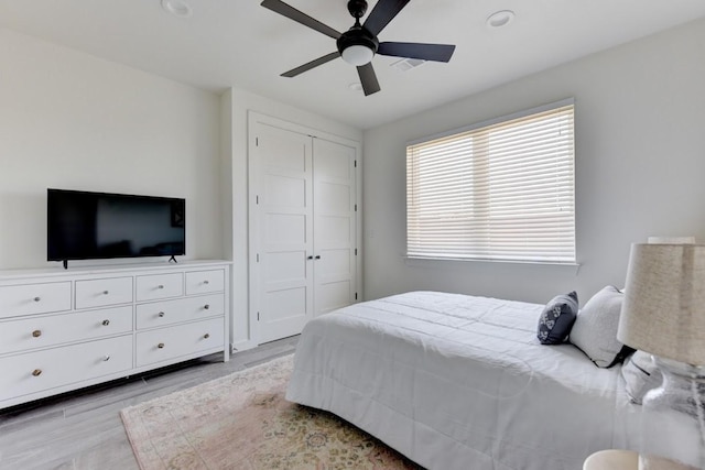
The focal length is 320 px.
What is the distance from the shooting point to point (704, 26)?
7.59ft

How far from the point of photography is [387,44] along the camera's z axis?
6.78 feet

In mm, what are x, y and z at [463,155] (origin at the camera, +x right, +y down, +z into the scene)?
(1240, -888, 3625)

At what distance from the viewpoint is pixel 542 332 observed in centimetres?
160

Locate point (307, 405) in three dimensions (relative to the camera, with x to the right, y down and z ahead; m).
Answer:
(-0.29, 1.11, 2.11)

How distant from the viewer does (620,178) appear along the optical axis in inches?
104

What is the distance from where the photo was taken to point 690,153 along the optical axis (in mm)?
2363

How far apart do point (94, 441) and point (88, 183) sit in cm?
201

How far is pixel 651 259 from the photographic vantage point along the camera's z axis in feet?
2.39

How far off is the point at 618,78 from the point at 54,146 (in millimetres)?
4630

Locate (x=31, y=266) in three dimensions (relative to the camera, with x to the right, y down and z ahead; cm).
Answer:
(-250, 25, 252)

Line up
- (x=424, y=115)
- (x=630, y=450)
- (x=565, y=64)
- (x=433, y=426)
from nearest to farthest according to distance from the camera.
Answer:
(x=630, y=450)
(x=433, y=426)
(x=565, y=64)
(x=424, y=115)

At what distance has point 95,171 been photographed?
110 inches

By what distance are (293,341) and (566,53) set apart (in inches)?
151

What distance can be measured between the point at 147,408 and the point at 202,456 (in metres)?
0.75

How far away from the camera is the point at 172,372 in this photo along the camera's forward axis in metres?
2.83

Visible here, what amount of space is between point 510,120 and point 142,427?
3.89 meters

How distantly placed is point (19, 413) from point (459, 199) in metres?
4.08

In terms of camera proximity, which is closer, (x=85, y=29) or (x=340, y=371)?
(x=340, y=371)

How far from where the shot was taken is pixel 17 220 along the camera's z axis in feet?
8.08

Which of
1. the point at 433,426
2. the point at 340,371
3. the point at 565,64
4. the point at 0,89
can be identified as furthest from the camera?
the point at 565,64

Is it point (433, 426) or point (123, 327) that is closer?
point (433, 426)

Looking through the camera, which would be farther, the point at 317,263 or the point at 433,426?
the point at 317,263
